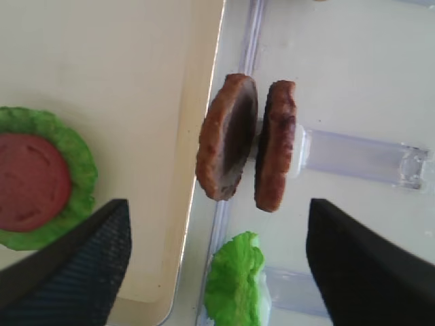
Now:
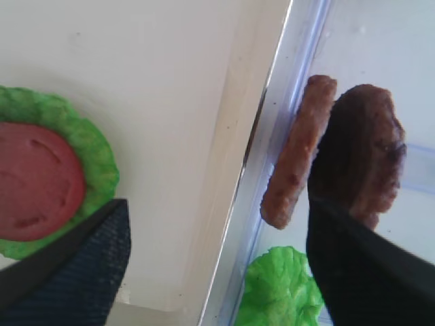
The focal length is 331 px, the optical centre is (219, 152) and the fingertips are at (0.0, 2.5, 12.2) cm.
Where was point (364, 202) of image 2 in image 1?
[269, 164]
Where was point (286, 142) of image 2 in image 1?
[204, 121]
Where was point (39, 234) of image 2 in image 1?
[34, 226]
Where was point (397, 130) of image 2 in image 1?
[289, 106]
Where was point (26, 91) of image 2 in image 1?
[24, 109]
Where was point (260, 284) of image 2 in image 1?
[227, 271]
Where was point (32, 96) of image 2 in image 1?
[28, 112]
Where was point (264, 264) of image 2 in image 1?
[229, 251]
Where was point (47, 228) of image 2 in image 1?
[40, 220]
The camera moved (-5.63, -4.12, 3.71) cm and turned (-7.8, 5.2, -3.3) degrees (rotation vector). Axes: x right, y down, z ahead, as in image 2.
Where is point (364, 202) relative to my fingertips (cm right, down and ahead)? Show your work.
Match in image 1: (269, 164)
Lens distortion: small
Corrected for the turn = (269, 164) rotated by (7.8, -5.2, 3.3) degrees = (239, 121)
Shift in x = 239 − 364 = -125 px
Pixels from centre = 239 − 219 = 20 px
Depth = (focal length × move right − pixels from centre × move ahead) / shift = (331 × (-5.63) − 20 × 3.71) / (-125) = (-1863.53 − 74.2) / (-125) = -1937.73 / (-125) = 15.5 cm
Right of the camera = (x − centre x) × depth / focal length = (364 − 219) × 15.5 / 331 = 6.8 cm
Down from the camera = (y − centre y) × depth / focal length = (202 − 152) × 15.5 / 331 = 2.3 cm
From the fingertips = (right, down, depth) − fingertips = (6.8, 2.3, 15.5) − (0.0, 2.5, 12.2) = (6.8, -0.2, 3.3) cm
Is that point where the fingertips would close? no
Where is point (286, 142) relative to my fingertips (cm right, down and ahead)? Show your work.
Match in image 1: (204, 121)
Lens distortion: small
Corrected for the turn = (204, 121) rotated by (7.8, -5.2, 3.3) degrees = (176, 72)
Shift in x = 176 − 286 = -110 px
Pixels from centre = 176 − 219 = -43 px
Depth = (focal length × move right − pixels from centre × move ahead) / shift = (331 × (-5.63) − (-43) × 3.71) / (-110) = (-1863.53 − (-159.53)) / (-110) = -1704 / (-110) = 15.5 cm
Right of the camera = (x − centre x) × depth / focal length = (286 − 219) × 15.5 / 331 = 3.1 cm
Down from the camera = (y − centre y) × depth / focal length = (142 − 152) × 15.5 / 331 = -0.5 cm
From the fingertips = (right, down, depth) − fingertips = (3.1, -0.5, 15.5) − (0.0, 2.5, 12.2) = (3.1, -3.0, 3.3) cm
Is that point where the fingertips would close? no
